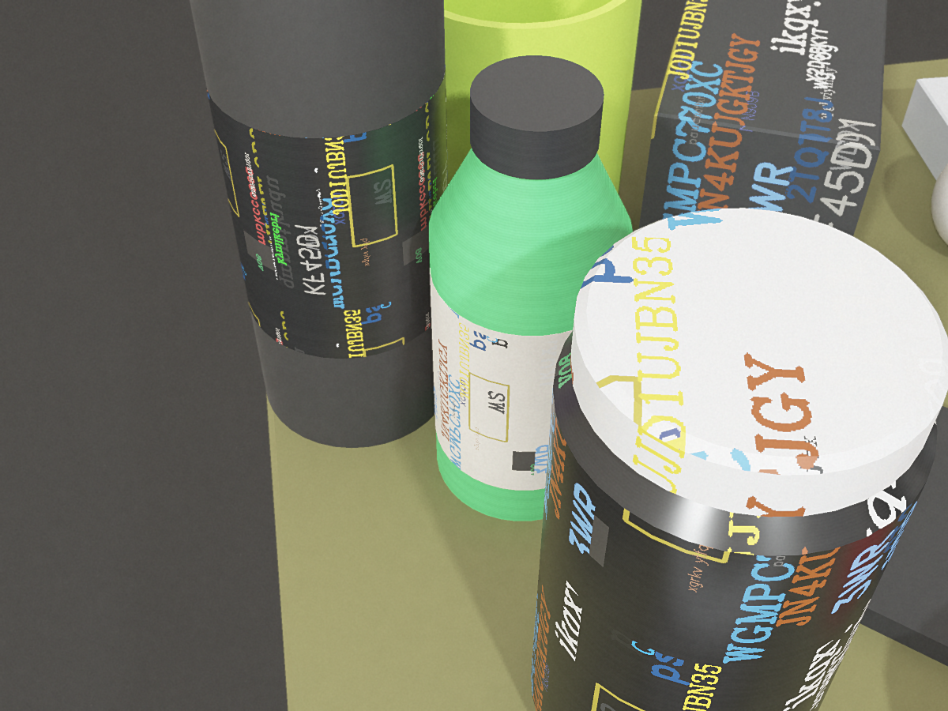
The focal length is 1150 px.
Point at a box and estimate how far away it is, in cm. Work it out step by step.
Location: (769, 110)
Edge pixels: (655, 110), (880, 118)
Size in the image = sqrt((880 - 655)^2 + (118 - 110)^2) = 225 px
Actual size: about 6.7 cm
Depth = focal length * actual size / size in the image = 1150 * 6.7 / 225 = 34.2 cm
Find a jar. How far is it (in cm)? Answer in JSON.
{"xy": [728, 464], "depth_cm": 17.8}
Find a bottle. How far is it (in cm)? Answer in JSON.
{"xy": [514, 274], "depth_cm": 26.6}
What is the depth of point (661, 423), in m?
0.182
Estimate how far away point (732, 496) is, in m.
0.183
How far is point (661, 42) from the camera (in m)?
2.190
